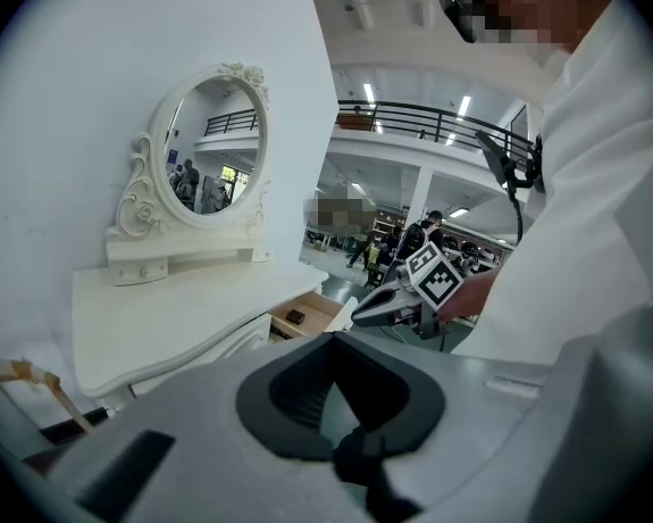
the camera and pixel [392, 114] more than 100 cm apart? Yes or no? Yes.
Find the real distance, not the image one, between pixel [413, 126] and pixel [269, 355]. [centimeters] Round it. 450 cm.
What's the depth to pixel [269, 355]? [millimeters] 78 mm.
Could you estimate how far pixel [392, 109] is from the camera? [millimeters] 2807 mm.
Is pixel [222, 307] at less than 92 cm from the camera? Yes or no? Yes.
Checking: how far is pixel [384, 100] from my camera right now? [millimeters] 2732 mm.
